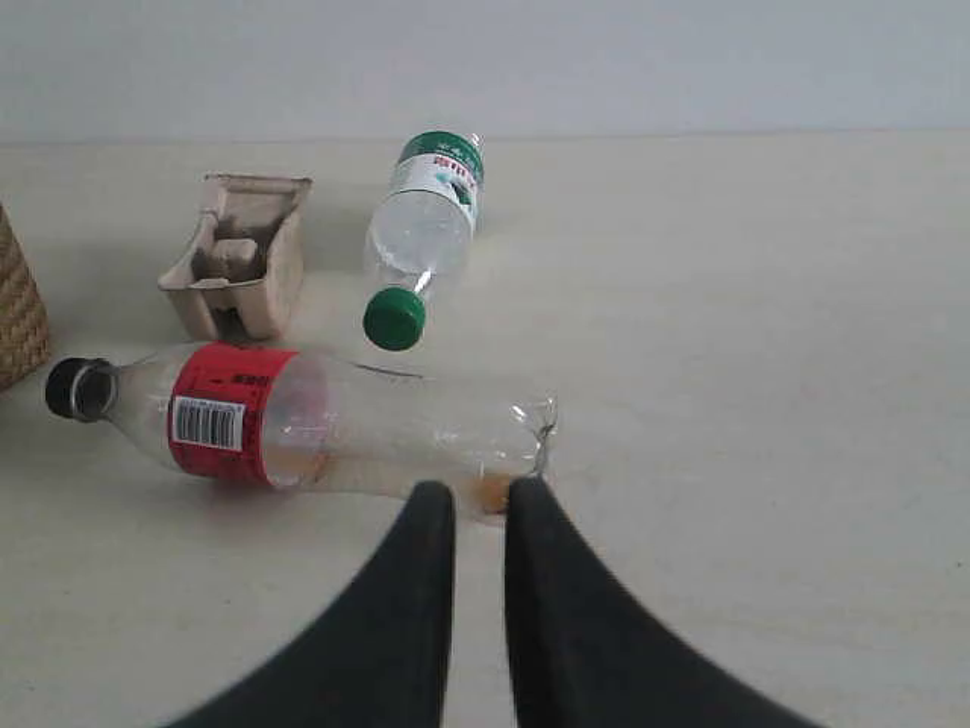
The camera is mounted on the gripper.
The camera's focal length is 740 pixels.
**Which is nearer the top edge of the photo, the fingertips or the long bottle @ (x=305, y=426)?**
The long bottle @ (x=305, y=426).

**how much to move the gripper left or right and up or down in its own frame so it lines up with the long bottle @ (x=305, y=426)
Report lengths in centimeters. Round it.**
Left: 8 cm, down: 9 cm.

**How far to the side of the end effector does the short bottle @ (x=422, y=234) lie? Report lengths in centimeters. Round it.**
Left: 3 cm.

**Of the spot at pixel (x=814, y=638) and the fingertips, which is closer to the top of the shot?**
The fingertips.

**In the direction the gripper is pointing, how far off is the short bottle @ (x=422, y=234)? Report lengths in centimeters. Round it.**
34 cm.

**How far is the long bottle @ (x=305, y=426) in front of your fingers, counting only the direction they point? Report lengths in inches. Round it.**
8 in.

